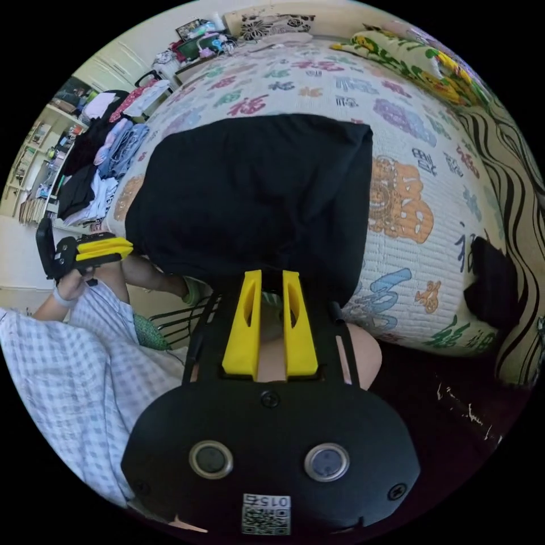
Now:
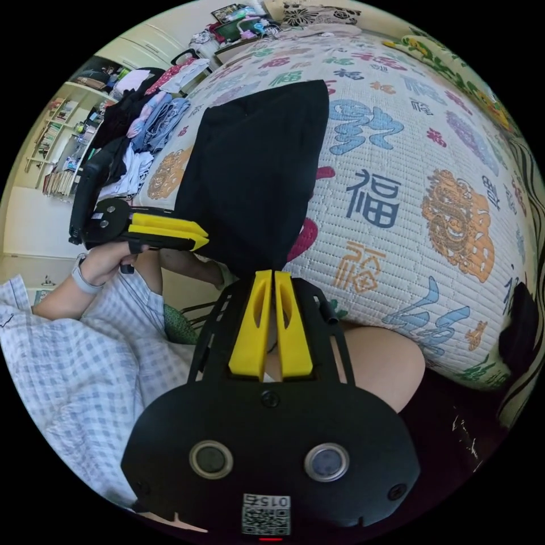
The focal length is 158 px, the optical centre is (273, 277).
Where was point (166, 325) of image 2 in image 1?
[136, 330]
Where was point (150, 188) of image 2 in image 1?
[115, 211]
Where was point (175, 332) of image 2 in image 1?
[145, 337]
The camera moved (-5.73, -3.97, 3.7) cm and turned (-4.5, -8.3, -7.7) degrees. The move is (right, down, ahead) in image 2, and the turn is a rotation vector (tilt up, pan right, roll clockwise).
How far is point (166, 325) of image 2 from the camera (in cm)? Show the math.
Match in image 1: (136, 330)
Lens distortion: too large to triangulate
Depth by eye: about 29.3 cm
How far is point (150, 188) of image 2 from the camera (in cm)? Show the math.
Match in image 1: (115, 211)
Lens distortion: too large to triangulate
Depth by eye: about 34.7 cm
